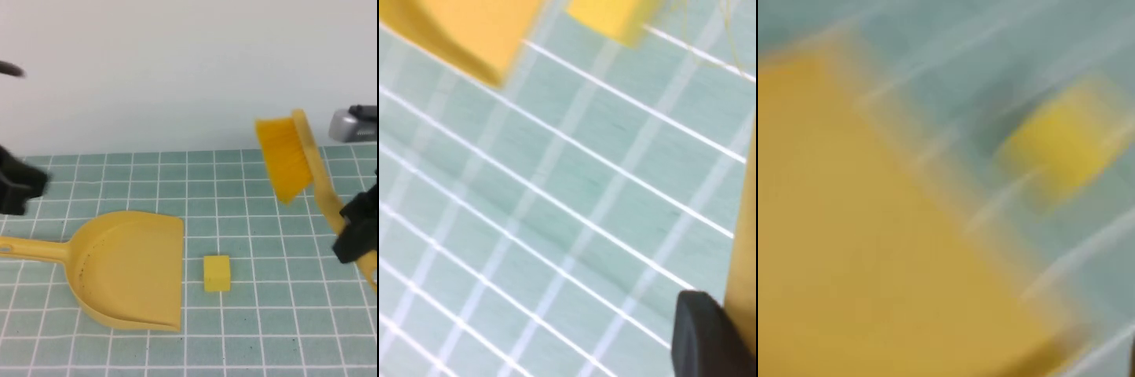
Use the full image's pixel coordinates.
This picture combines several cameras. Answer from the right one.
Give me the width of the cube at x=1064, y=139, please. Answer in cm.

Close to 3.9 centimetres.

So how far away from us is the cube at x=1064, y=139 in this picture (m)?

0.409 metres, roughly.

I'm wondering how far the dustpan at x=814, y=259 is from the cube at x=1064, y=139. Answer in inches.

Just about 4.8 inches.

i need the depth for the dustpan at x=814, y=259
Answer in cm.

It's 40.6 centimetres away.

